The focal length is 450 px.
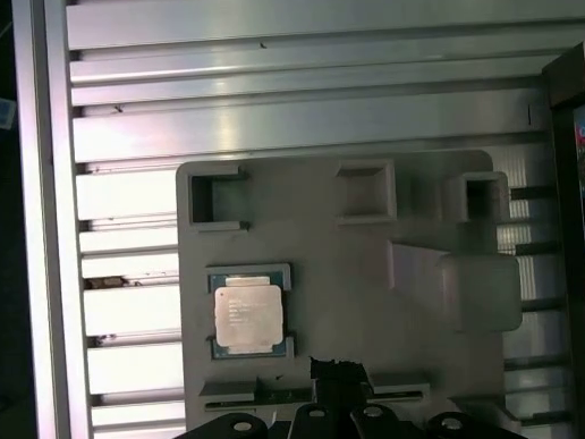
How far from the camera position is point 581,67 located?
25.8 centimetres

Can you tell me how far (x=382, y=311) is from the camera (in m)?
0.305

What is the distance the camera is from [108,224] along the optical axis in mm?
316

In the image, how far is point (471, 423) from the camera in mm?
109

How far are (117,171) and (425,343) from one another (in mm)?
243

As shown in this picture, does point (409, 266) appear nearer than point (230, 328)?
Yes

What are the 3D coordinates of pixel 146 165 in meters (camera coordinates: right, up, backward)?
(-0.101, 0.038, -0.315)

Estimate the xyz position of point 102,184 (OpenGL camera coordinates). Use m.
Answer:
(-0.131, 0.024, -0.314)

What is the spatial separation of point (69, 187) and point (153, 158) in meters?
0.061

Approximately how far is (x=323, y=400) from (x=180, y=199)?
0.669ft

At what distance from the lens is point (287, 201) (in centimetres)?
30.6

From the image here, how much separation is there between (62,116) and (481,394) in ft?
1.140

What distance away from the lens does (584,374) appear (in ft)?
0.959

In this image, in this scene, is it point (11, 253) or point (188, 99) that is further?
point (11, 253)

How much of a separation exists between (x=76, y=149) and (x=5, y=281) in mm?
1018

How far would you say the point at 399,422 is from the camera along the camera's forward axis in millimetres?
111

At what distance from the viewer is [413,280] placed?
0.820 ft

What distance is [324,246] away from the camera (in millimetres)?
305

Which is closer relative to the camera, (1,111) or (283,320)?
(283,320)

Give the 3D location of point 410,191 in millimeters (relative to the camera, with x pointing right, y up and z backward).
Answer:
(81, 19, -306)

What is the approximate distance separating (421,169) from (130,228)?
20.4cm

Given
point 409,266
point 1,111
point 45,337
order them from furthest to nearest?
point 1,111, point 45,337, point 409,266

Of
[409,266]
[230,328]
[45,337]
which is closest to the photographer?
[409,266]
